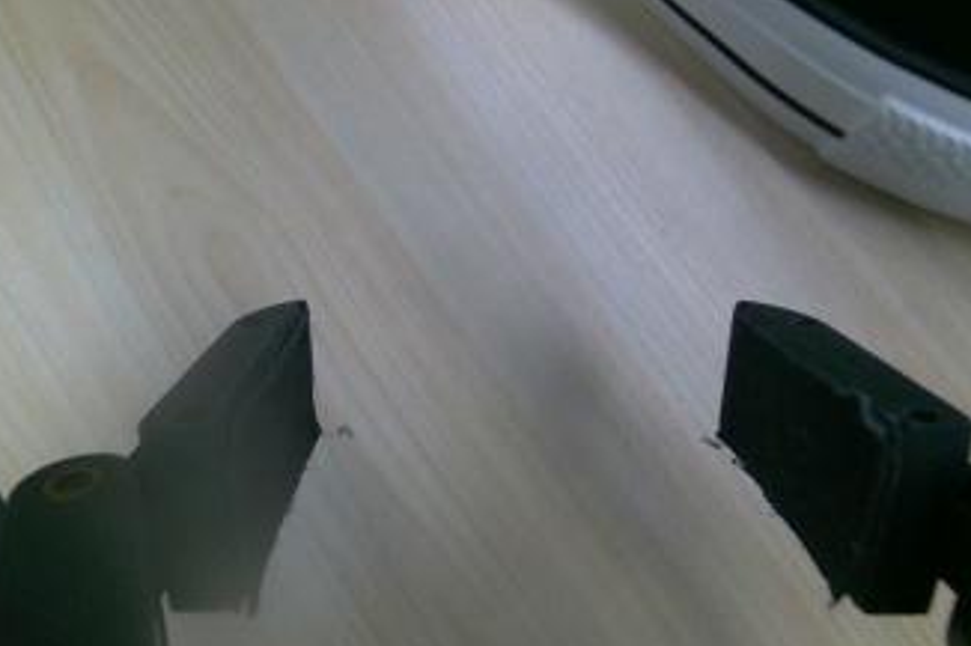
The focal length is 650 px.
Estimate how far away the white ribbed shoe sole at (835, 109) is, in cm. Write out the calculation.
Physical span ~ 2.2 cm
Opposite edges: (815, 148), (867, 50)
Span in pixels = sqrt((867 - 815)**2 + (148 - 50)**2) = 111 px
Depth = focal length * physical span / span in pixels = 650 * 2.2 / 111 = 12.9 cm
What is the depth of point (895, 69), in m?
0.120
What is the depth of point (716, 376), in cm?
14.6
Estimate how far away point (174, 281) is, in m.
0.147
